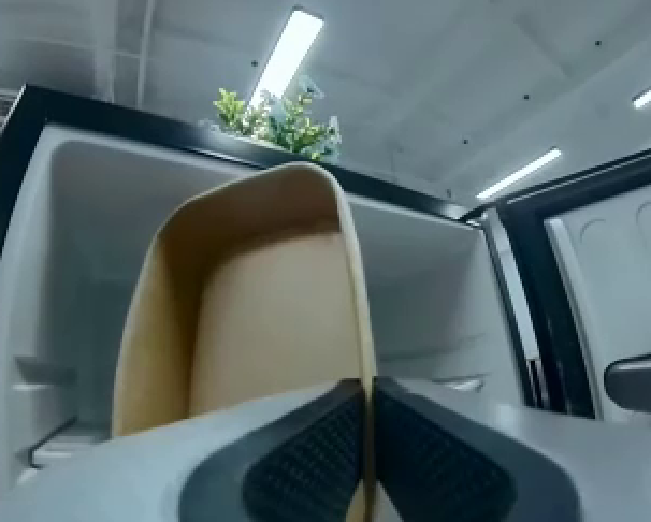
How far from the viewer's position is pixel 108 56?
202.7 cm

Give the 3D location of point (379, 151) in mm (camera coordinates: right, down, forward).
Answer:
(684, -1408, 3958)

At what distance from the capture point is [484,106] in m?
3.22

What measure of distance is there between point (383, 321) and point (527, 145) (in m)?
4.50

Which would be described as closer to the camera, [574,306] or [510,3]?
[574,306]

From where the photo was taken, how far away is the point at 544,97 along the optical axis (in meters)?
3.03

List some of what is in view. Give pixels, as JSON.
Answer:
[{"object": "tan container", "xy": [248, 325]}]

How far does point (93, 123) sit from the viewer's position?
142 mm

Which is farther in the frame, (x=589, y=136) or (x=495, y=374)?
(x=589, y=136)

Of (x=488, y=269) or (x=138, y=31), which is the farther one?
(x=138, y=31)

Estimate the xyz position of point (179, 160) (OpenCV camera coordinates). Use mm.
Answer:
(-82, -55, 168)

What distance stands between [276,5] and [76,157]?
274.2cm

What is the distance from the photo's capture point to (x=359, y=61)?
265.9 cm

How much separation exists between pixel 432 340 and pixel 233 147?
0.30 m

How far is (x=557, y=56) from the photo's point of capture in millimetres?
2479

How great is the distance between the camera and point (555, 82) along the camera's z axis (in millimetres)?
2805

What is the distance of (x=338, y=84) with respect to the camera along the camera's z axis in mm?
2920

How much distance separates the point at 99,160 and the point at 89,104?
31 mm
